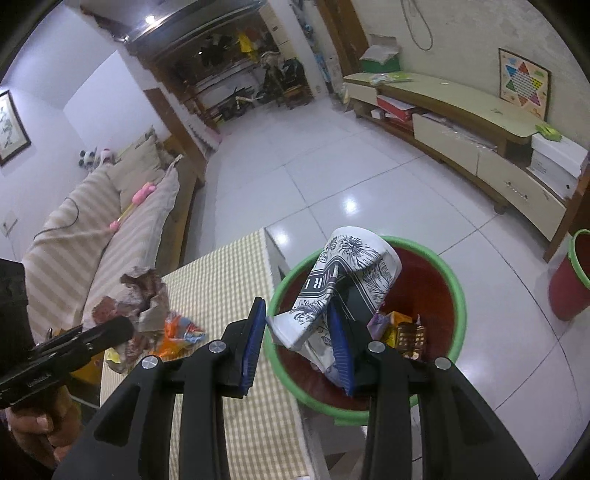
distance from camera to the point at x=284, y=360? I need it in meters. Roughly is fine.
0.25 meters
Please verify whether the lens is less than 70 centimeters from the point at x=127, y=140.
No
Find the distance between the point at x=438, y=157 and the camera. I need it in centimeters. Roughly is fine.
102 centimeters
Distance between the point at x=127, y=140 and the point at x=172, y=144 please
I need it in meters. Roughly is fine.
0.49 meters
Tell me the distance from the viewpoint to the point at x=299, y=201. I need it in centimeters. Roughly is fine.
124 centimeters
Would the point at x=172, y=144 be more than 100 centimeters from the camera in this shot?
Yes
